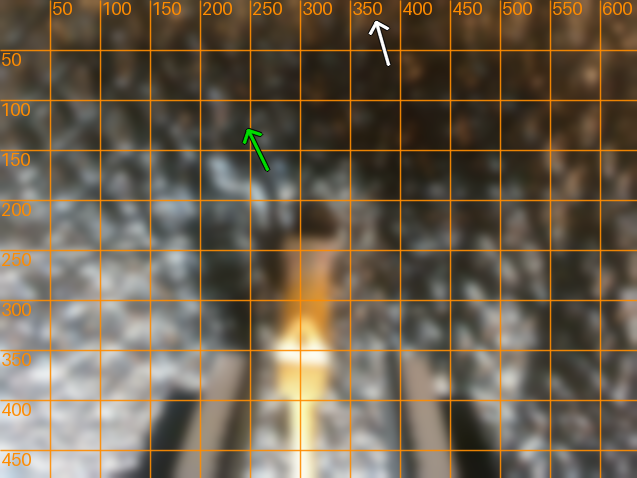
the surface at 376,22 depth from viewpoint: 11 cm.
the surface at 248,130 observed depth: 11 cm.
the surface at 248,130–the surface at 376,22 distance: 3 cm.
